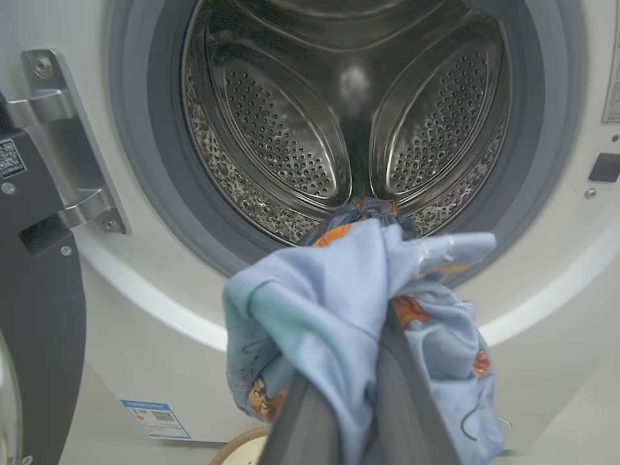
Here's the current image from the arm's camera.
Q: distance between point (565, 275) and point (572, 345)?
A. 17.3 cm B. 60.4 cm C. 32.3 cm D. 9.2 cm
D
distance from camera to point (608, 329)?
A. 98.3 cm B. 15.2 cm C. 28.3 cm D. 52.7 cm
C
Checking: how far is point (572, 345) from my camera right now?
A. 47.0 cm B. 73.9 cm C. 29.9 cm
C
